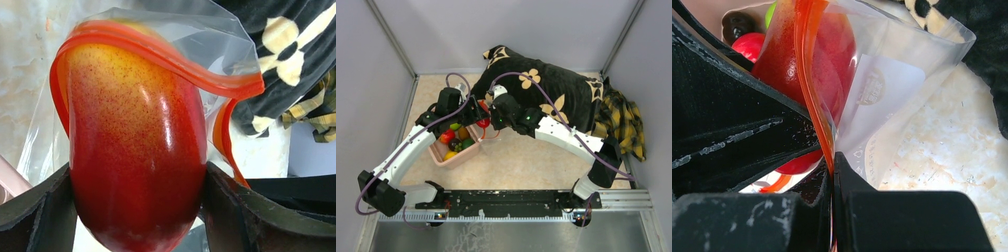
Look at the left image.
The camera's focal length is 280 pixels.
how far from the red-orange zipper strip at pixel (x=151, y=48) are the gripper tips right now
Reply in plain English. 7.2 cm in a straight line.
